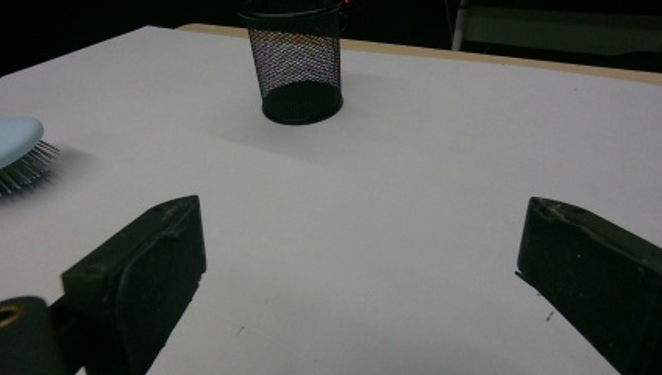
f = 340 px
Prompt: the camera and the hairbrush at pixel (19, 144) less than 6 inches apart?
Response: No.

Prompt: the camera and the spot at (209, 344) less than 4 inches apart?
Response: No.

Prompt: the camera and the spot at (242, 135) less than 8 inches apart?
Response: No.

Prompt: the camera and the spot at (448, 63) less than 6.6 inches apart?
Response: No.

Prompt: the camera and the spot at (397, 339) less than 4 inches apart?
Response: No.

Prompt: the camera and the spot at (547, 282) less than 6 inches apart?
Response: Yes.

